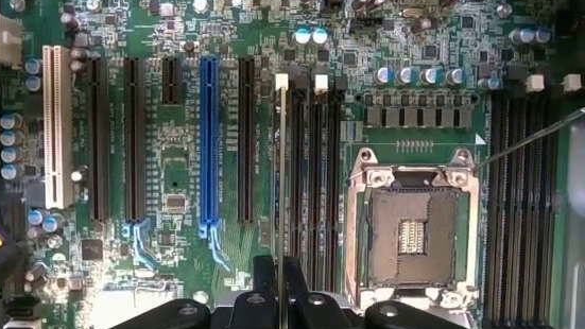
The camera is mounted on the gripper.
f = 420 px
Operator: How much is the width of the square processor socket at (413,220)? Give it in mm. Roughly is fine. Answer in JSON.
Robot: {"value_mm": 47}
